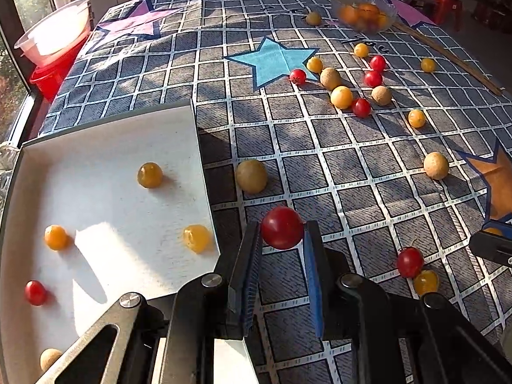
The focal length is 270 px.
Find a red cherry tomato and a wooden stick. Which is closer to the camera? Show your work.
Red cherry tomato: at (281, 227), depth ≈ 11.6 cm
Wooden stick: at (451, 56), depth ≈ 40.6 cm
Compare the depths: 11.6 < 40.6
Closer to the camera: red cherry tomato
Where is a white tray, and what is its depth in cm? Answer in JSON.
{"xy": [105, 132], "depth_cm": 22.3}
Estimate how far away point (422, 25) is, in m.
0.487
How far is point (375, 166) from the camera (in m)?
0.246
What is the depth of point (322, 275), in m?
0.078
